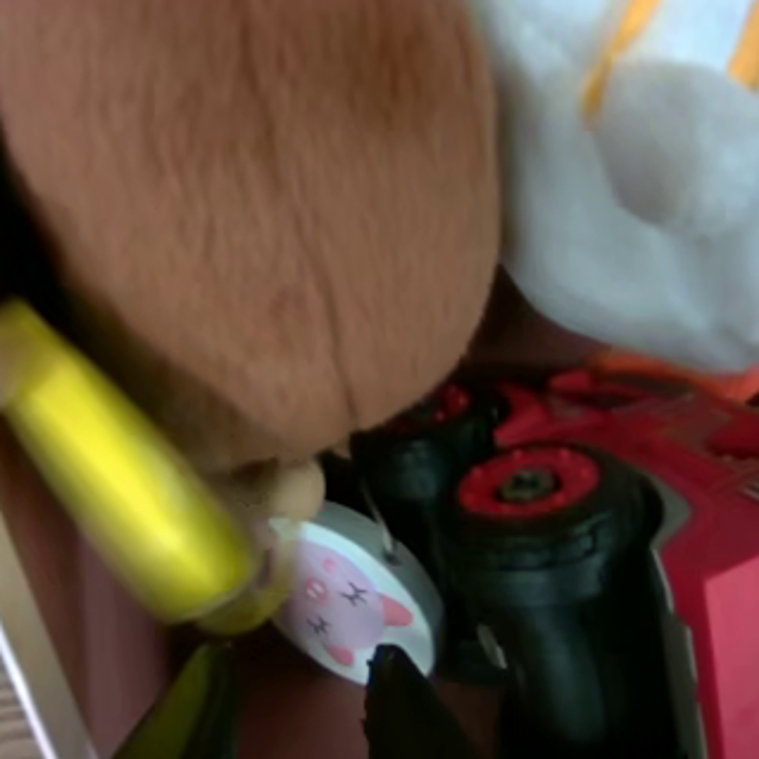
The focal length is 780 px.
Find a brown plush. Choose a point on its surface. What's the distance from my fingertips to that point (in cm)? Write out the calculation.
Where the fingertips would meet: at (300, 681), depth ≈ 9.5 cm
Brown plush: at (246, 117), depth ≈ 8.9 cm
Ahead = object depth - fingertip depth = 8.9 - 9.5 = -0.6 cm
Right of the fingertips ≈ -0.6 cm
Down from the fingertips ≈ -6.7 cm
Straight-line distance = sqrt(ahead^2 + right^2 + down^2) = sqrt((-0.6)^2 + (-0.6)^2 + (-6.7)^2) = 6.8 cm
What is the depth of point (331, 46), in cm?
8.8
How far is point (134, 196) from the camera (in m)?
0.091
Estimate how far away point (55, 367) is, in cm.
9.9
